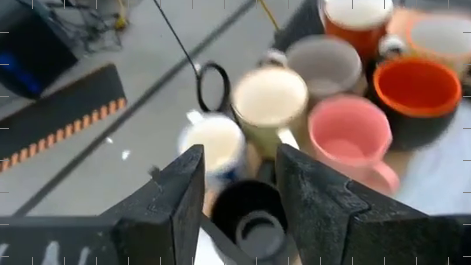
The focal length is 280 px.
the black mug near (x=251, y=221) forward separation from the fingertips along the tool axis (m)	0.186
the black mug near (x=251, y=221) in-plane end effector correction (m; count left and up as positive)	-0.031, -0.195
